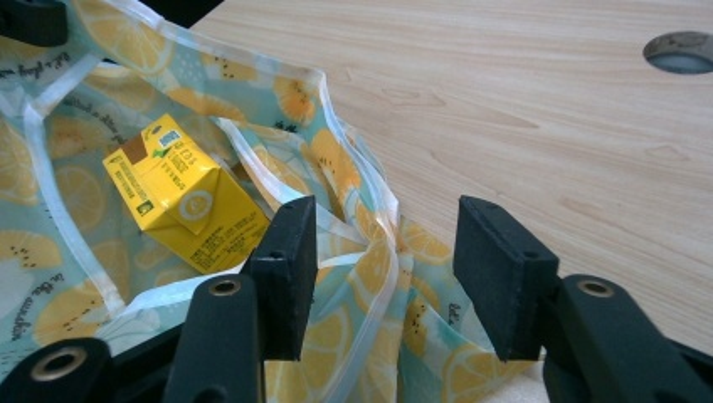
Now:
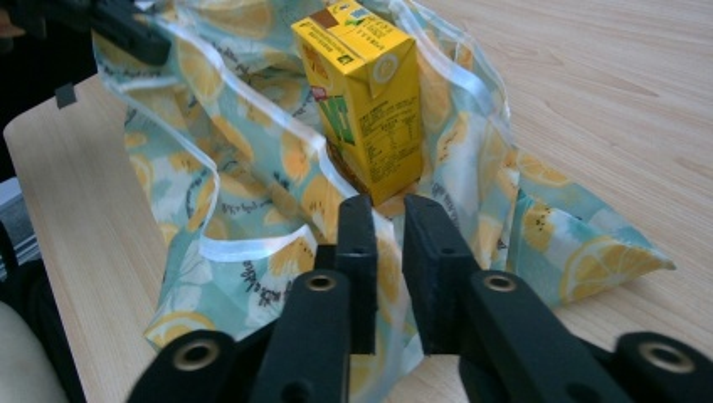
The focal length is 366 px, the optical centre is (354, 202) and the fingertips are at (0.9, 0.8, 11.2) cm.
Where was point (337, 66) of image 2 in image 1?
[136, 218]
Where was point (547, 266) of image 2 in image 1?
[428, 373]
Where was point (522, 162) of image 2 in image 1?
[407, 234]
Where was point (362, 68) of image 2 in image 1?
[162, 216]
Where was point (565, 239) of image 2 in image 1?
[437, 344]
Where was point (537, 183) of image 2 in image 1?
[421, 261]
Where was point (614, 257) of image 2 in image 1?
[485, 364]
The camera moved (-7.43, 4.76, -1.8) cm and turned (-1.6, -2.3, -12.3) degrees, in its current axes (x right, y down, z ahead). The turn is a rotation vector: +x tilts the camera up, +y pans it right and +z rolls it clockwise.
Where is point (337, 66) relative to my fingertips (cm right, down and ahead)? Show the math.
Match in image 1: (136, 218)
Lens distortion: small
Without the rotation = (136, 218) rotated by (1.6, 2.3, 12.3) degrees = (158, 163)
Disparity in x = 158 - 337 = -179 px
Pixels from centre = 158 - 354 = -196 px
Depth = (focal length * move right - pixels from centre * move ahead) / disparity = (366 * (-7.43) - (-196) * (-1.8)) / (-179) = (-2719.38 - 352.8) / (-179) = -3072.18 / (-179) = 17.2 cm
Right of the camera = (x - centre x) * depth / focal length = (337 - 354) * 17.2 / 366 = -0.8 cm
Down from the camera = (y - centre y) * depth / focal length = (66 - 202) * 17.2 / 366 = -6.4 cm
Offset = (right, down, depth) - fingertips = (-0.8, -6.4, 17.2) - (0.9, 0.8, 11.2) = (-1.7, -7.2, 6.0) cm
If I closed now, would that point be between the fingertips? no
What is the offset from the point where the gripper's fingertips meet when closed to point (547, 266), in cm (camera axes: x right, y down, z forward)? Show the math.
Match in image 1: (428, 373)
Lens distortion: small
Without the rotation = (428, 373) rotated by (1.6, 2.3, 12.3) degrees = (405, 375)
Disparity in x = 405 - 547 = -142 px
Pixels from centre = 405 - 354 = 51 px
Depth = (focal length * move right - pixels from centre * move ahead) / disparity = (366 * (-7.43) - 51 * (-1.8)) / (-142) = (-2719.38 - (-91.8)) / (-142) = -2627.58 / (-142) = 18.5 cm
Right of the camera = (x - centre x) * depth / focal length = (547 - 354) * 18.5 / 366 = 9.8 cm
Down from the camera = (y - centre y) * depth / focal length = (266 - 202) * 18.5 / 366 = 3.2 cm
Offset = (right, down, depth) - fingertips = (9.8, 3.2, 18.5) - (0.9, 0.8, 11.2) = (8.9, 2.4, 7.3) cm
If I closed now, would that point be between the fingertips? no
